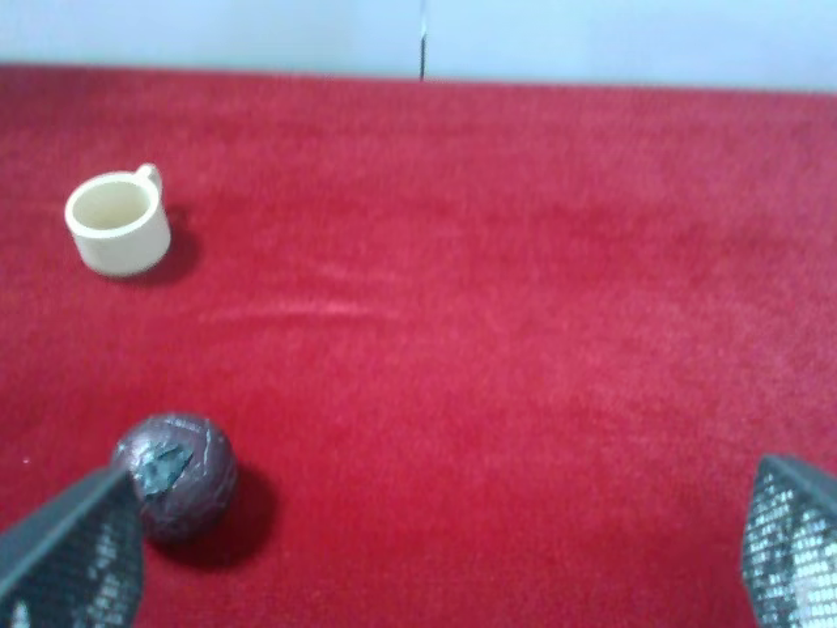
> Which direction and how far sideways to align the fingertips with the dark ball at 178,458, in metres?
Left by 0.107 metres
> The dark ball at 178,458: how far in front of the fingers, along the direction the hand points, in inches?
8.5 inches
